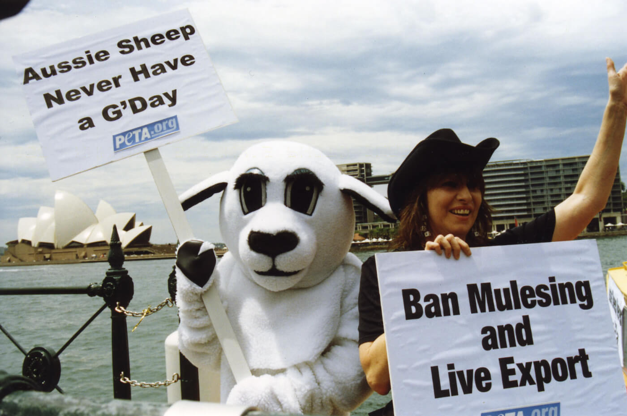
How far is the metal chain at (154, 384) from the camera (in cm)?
262.1
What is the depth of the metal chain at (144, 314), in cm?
283.0
